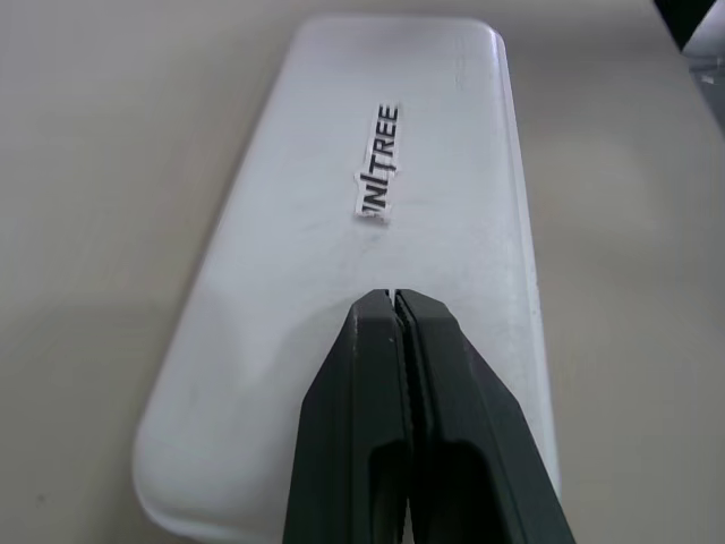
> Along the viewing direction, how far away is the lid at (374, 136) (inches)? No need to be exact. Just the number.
5
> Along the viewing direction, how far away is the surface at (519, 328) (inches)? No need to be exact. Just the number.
4
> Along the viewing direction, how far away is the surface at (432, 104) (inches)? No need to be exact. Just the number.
5
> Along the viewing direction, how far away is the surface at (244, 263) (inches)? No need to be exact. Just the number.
4
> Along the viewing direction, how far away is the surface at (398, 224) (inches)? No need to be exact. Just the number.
5
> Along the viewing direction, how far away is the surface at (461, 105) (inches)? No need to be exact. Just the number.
5
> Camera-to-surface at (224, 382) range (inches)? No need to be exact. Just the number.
4
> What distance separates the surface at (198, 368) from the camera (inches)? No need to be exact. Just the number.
4
